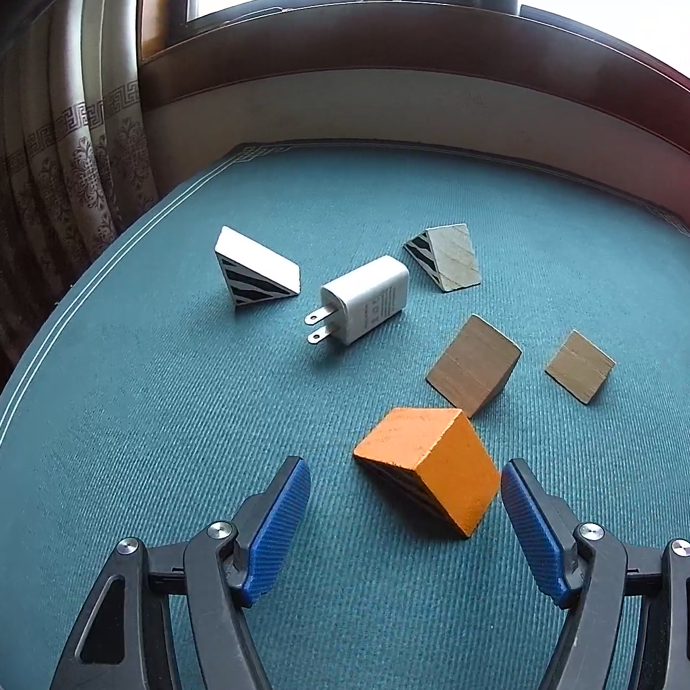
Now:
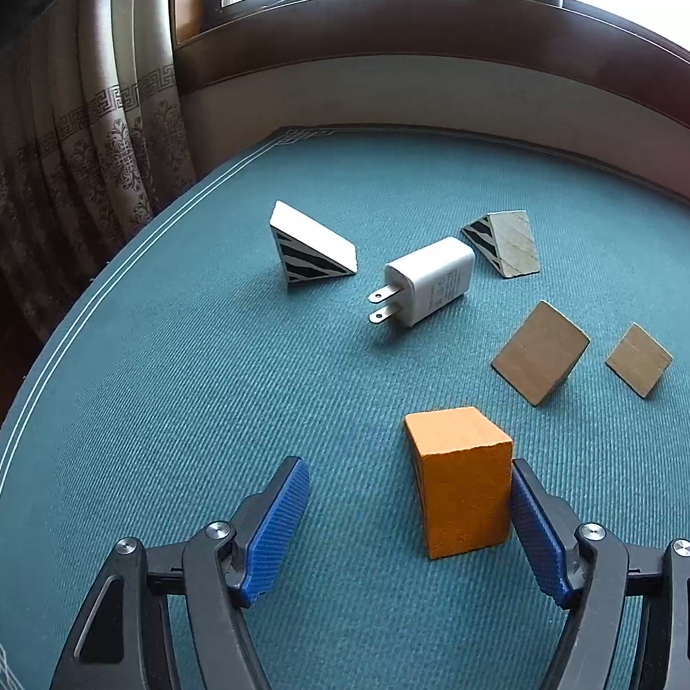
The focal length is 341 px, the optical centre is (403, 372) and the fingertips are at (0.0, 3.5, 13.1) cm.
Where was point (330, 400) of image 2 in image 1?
[271, 419]
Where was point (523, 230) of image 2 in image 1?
[463, 243]
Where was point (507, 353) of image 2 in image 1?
[441, 367]
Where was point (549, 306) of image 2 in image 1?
[481, 319]
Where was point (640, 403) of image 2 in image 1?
[582, 409]
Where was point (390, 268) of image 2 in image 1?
[325, 290]
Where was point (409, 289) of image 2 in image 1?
[342, 310]
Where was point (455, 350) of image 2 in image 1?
[390, 366]
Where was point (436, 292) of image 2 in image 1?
[371, 311]
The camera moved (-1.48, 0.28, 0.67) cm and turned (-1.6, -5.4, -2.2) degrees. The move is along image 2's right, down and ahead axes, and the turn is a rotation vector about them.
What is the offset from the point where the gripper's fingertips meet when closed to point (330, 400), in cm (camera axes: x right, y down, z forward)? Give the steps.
Match in image 1: (271, 419)
Lens distortion: too large to triangulate
Depth by eye ≈ 14.3 cm
Right of the camera = (x − centre x) × depth ÷ focal length = (330 − 403) × 14.3 ÷ 341 = -3.1 cm
Down from the camera = (y − centre y) × depth ÷ focal length = (400 − 372) × 14.3 ÷ 341 = 1.2 cm
Offset = (right, down, depth) − fingertips = (-3.1, 1.2, 14.3) − (0.0, 3.5, 13.1) = (-3.1, -2.3, 1.2) cm
Between the fingers? no
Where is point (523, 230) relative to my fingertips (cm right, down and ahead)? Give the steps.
Match in image 1: (463, 243)
Lens distortion: too large to triangulate
Depth by eye ≈ 19.2 cm
Right of the camera ≈ 7.6 cm
Down from the camera ≈ -8.9 cm
Offset = (right, down, depth) − fingertips = (7.6, -8.9, 19.2) − (0.0, 3.5, 13.1) = (7.6, -12.4, 6.1) cm
Between the fingers? no
